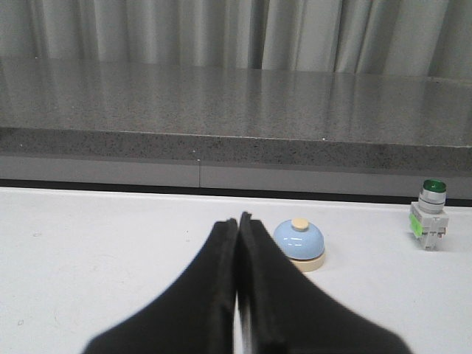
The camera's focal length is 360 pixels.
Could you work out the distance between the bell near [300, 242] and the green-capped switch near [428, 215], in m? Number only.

0.16

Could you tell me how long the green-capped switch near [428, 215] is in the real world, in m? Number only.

0.09

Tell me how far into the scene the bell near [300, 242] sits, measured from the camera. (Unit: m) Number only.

0.40

